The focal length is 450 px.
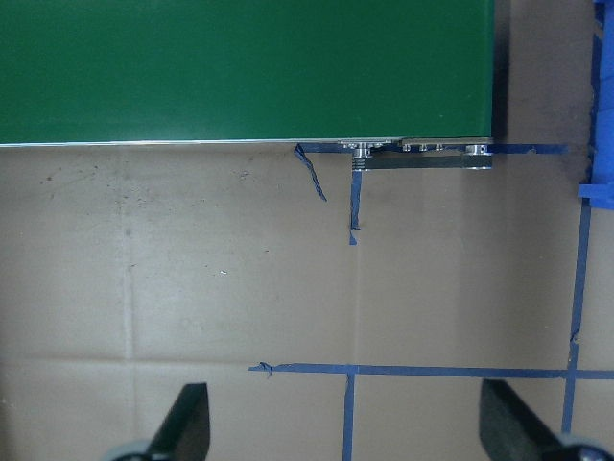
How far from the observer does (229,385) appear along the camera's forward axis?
0.499 metres

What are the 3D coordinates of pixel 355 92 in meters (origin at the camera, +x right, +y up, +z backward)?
(0.041, 0.121, -0.391)

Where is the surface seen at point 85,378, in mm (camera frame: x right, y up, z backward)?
(-254, -168, -506)

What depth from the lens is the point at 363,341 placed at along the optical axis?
0.488 meters

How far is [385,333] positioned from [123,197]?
0.319m

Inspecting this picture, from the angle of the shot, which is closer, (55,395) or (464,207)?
(464,207)

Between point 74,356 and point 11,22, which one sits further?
point 74,356

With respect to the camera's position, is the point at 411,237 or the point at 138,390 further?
the point at 138,390

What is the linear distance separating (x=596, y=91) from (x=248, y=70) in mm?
346

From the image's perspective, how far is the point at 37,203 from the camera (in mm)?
485

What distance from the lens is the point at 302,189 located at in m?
0.472

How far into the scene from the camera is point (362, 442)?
500 millimetres

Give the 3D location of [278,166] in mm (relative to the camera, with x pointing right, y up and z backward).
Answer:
(-32, 67, -470)

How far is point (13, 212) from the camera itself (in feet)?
1.597

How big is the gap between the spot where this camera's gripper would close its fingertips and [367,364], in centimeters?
34.6

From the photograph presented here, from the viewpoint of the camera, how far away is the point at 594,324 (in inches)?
18.71

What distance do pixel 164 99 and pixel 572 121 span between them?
401 millimetres

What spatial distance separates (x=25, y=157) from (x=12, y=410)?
0.293 metres

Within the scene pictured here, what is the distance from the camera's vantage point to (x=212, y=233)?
0.481 metres

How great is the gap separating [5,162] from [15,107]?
0.104m

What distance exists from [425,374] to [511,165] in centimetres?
24.0

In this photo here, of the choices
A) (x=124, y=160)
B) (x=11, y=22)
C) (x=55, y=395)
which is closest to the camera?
(x=11, y=22)

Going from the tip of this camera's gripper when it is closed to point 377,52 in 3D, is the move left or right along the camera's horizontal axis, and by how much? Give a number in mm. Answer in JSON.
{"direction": "right", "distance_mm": 48}

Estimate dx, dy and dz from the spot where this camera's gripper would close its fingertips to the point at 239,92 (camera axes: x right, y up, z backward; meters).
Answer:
(-0.073, 0.180, -0.235)

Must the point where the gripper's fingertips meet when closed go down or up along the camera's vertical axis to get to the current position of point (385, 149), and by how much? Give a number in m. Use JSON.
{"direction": "up", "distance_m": 0.132}

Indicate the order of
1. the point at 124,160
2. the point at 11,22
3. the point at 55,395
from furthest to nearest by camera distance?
1. the point at 55,395
2. the point at 124,160
3. the point at 11,22

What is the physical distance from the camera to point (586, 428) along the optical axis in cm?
48.9
